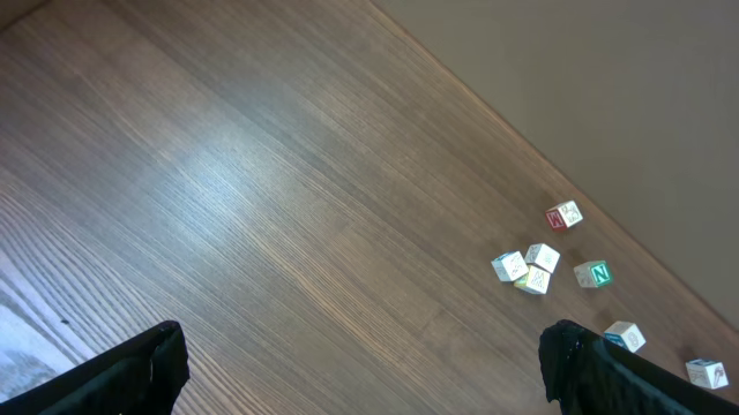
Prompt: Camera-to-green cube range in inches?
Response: Around 20.3 inches

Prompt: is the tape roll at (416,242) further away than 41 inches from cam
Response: Can't see any tape roll

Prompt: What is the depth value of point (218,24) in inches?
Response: Around 20.2 inches

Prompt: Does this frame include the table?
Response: Yes

